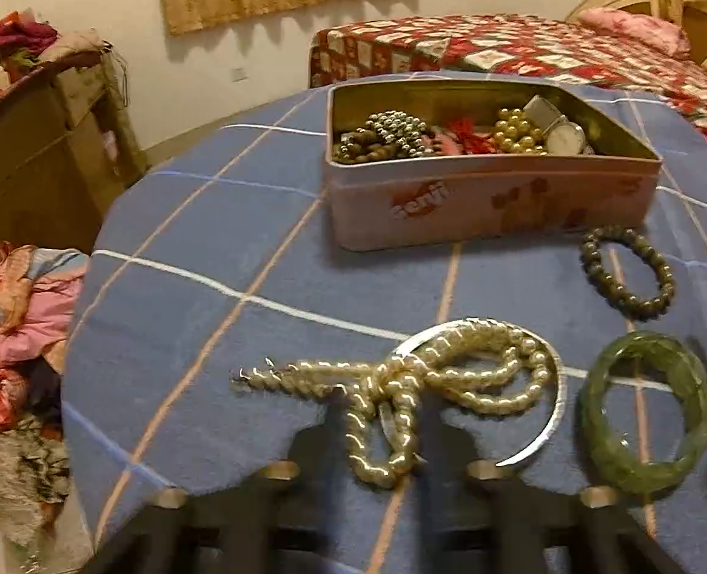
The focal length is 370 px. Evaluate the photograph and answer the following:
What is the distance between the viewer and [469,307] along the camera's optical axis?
157mm

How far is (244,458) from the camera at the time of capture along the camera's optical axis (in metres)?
0.11

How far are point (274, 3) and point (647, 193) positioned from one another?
2143mm

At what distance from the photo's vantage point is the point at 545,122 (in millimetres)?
231

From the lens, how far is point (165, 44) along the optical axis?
1510 mm

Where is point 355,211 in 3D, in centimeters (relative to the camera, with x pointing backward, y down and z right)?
(-17.4, -3.6, 0.1)

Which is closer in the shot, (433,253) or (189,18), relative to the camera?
(433,253)

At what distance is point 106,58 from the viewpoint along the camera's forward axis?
1246 mm

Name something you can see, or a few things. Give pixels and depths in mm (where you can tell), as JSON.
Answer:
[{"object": "blue checked tablecloth", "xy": [230, 333], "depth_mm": 155}, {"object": "translucent green jade-like bangle", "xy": [648, 412]}, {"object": "thin silver metal bangle", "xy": [559, 406]}]

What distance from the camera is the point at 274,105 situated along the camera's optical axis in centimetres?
36.1

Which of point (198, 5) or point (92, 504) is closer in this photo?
point (92, 504)

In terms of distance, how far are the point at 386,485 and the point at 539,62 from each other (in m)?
0.69

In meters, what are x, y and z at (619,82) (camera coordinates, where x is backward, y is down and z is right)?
(-0.410, -0.332, 0.409)

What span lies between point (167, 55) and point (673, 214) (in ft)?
7.27

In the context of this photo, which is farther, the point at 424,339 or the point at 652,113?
the point at 652,113

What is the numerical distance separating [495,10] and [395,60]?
2.22 meters

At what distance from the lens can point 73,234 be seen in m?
0.88

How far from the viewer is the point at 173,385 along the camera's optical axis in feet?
0.44
